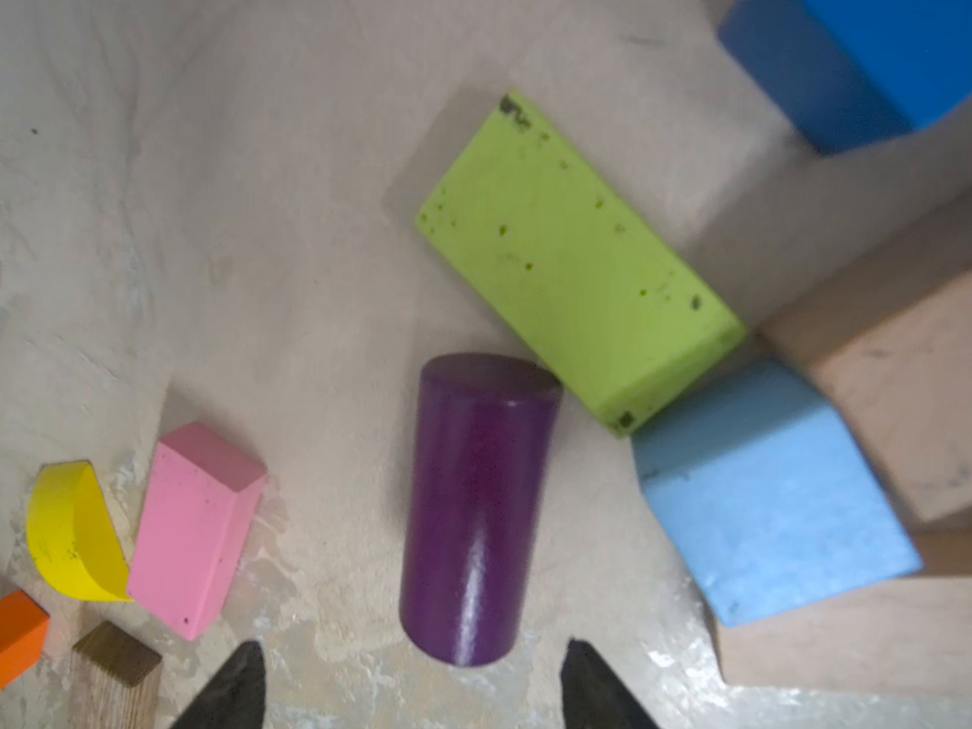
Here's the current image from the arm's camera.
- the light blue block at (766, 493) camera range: 0.08m
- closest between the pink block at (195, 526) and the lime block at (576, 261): the lime block
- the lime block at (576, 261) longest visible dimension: 0.06m
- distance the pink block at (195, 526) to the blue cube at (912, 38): 0.17m
